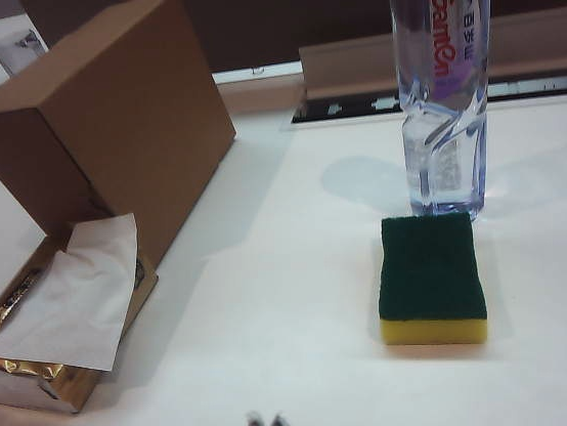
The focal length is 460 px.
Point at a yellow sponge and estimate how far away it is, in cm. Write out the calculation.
Location: (432, 280)
Edge pixels: (381, 279), (479, 279)
Size in pixels = 479 − 381 = 98 px
Real size ≈ 6.7 cm
Distance = focal length × real size / size in pixels = 460 × 6.7 / 98 = 31.4 cm
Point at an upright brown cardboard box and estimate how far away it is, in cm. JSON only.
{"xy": [106, 123], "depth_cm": 38.7}
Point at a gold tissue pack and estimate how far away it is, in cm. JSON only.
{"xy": [52, 328], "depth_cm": 33.6}
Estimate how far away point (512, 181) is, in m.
0.421
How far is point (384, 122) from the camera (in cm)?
54.4
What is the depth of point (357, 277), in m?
0.381
